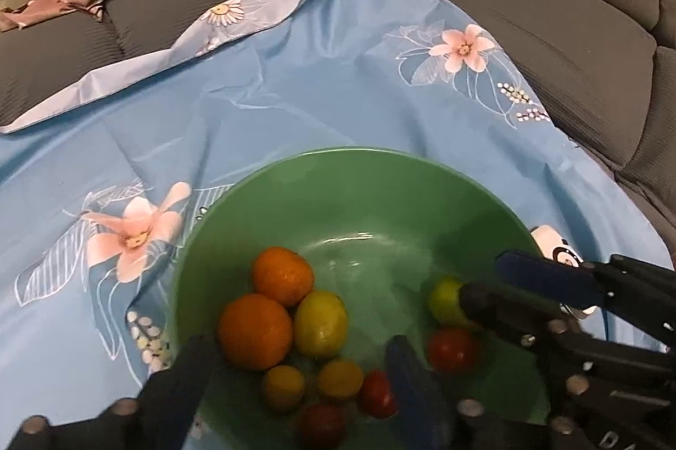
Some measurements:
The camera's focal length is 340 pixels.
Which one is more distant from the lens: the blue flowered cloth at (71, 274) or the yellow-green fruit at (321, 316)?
That would be the blue flowered cloth.
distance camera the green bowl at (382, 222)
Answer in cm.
Depth: 24.3 cm.
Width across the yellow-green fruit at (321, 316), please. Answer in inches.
Best guess: 1.2 in.
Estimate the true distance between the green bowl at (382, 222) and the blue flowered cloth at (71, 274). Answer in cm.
About 25.0 cm.
